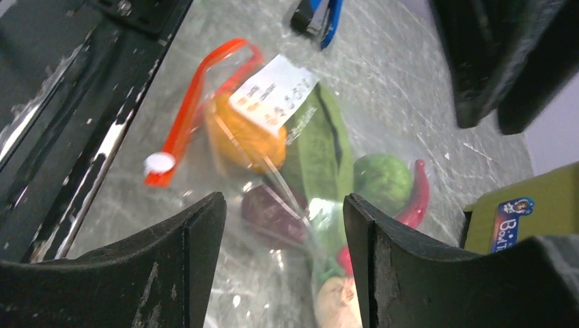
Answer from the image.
Input: Work out how far pixel <500, 141> is from the camera's viewpoint.
Output: roughly 59.0cm
Input: In this picture, how far from the camera is pixel <558, 216>?
Output: roughly 30.3cm
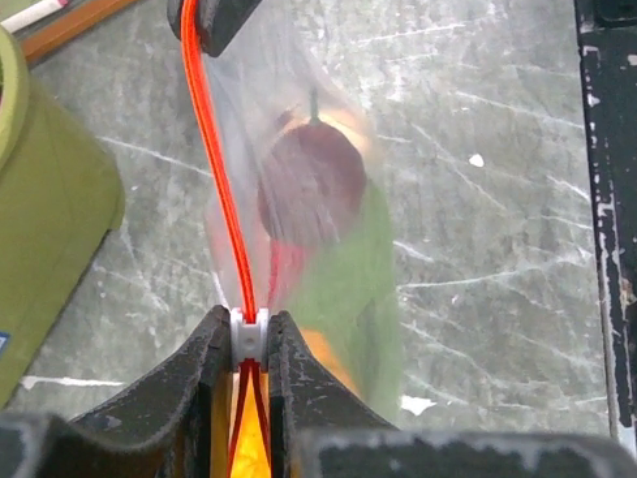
Input: Work out how far pixel <474, 65> is from the camera's viewpoint.
Output: roughly 43.8cm
Input: In this picture, how far from the camera is pixel <523, 153>?
Output: roughly 41.0cm
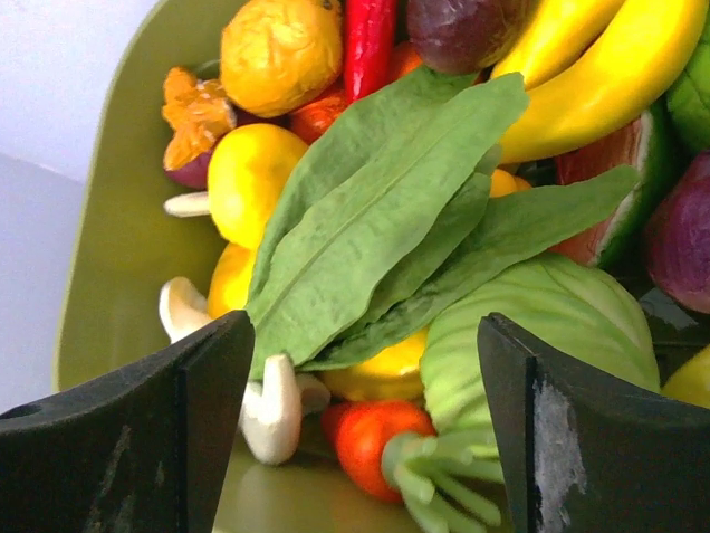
Input: Work out how far pixel <89, 397> is from the camera's viewpoint.
Output: roughly 8.6cm
Input: In this picture, how far from the camera is pixel <549, 69>?
Output: roughly 21.8cm
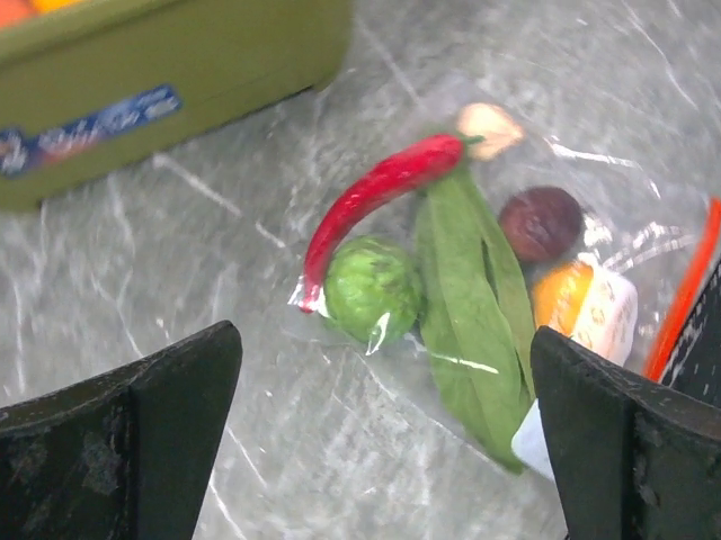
Input: Work out how far pixel <418, 498> is from the camera's viewpoint.
Output: roughly 33.0cm
Input: In this picture, how far from the camera is pixel <608, 502>?
Output: roughly 8.7cm
